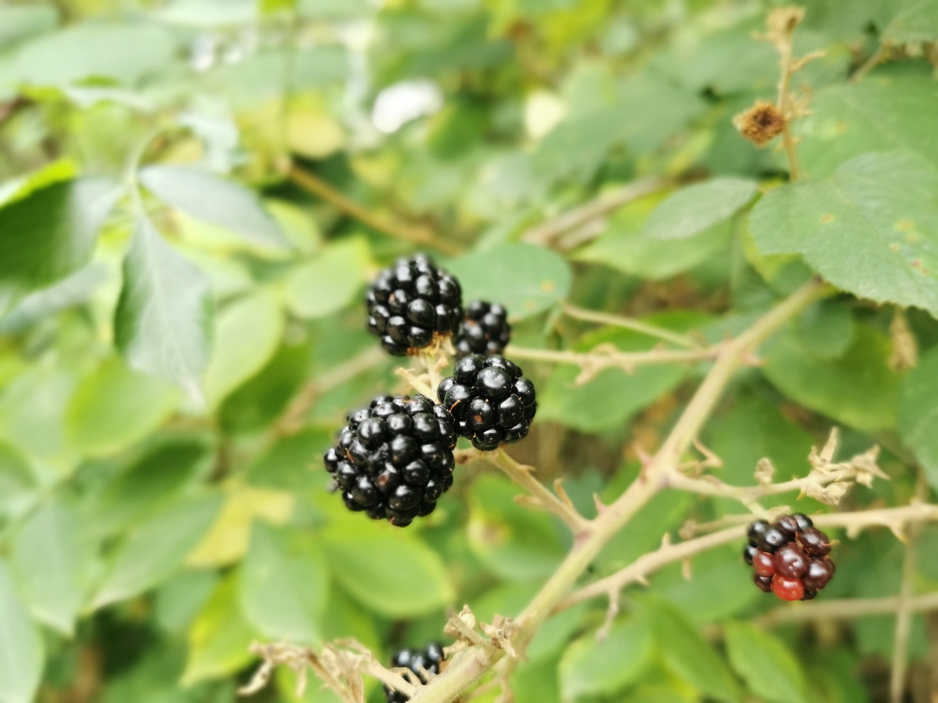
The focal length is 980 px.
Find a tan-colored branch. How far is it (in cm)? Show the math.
Position in the image: (611, 357)
Opposite edges: (506, 355), (719, 353)
Apparent size = sqrt((719 - 506)^2 + (355 - 353)^2) = 213 px
Physical size ≈ 4.0 cm
Distance from the camera = focal length * physical size / apparent size = 980 * 4.0 / 213 = 18.4 cm
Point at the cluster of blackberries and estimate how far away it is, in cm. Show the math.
Position in the image: (418, 428)
Opposite edges: (390, 520), (458, 282)
Apparent size = sqrt((458 - 390)^2 + (520 - 282)^2) = 248 px
Physical size ≈ 3.8 cm
Distance from the camera = focal length * physical size / apparent size = 980 * 3.8 / 248 = 15.0 cm
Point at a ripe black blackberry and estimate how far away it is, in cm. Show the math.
Position in the image: (394, 459)
Opposite edges: (350, 509), (440, 406)
Apparent size = sqrt((440 - 350)^2 + (509 - 406)^2) = 137 px
Physical size ≈ 2.0 cm
Distance from the camera = focal length * physical size / apparent size = 980 * 2.0 / 137 = 14.3 cm
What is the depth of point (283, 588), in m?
0.224
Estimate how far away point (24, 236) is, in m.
0.200
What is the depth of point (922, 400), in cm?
17.4
